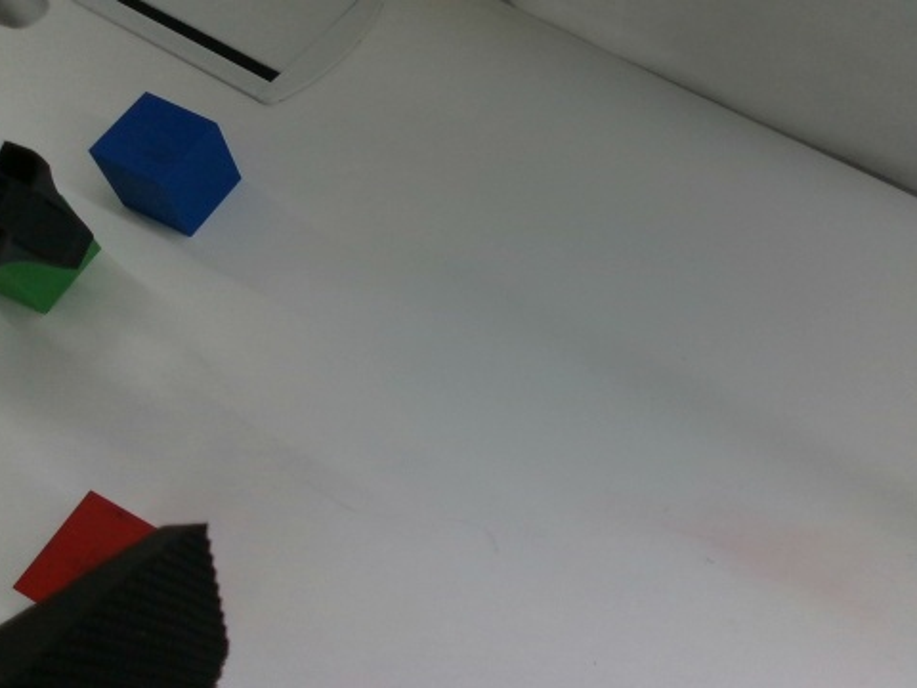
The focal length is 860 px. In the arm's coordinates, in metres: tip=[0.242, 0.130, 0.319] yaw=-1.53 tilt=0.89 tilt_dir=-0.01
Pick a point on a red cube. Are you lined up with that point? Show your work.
Red cube: pixel (86, 545)
Where the gripper would land if lowered straight down: below the image
Gap right in the image ≈ -0.201 m
Gap up in the image ≈ 0.091 m
Image right, in the arm's axes = (cos(yaw), sin(yaw)) = (cos(-1.53), sin(-1.53)) = (0.041, -0.999)
Image up, in the arm's axes = (-sin(yaw), cos(yaw)) = (0.999, 0.041)
Move = gap right · image right + gap up · image up = -0.201 · (0.041, -0.999) + 0.091 · (0.999, 0.041) = (0.083, 0.205) m
New position = tip + move = (0.242, 0.130) + (0.083, 0.205) = (0.325, 0.335) m
Distance to move = √(0.083² + 0.205²) = 0.221 m
Lined up (within 0.02 m)? 0.221 ≥ 0.02, so no
